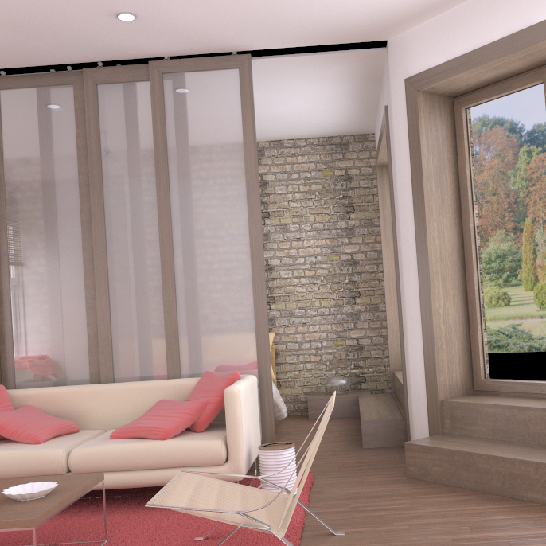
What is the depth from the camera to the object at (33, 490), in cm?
337.4
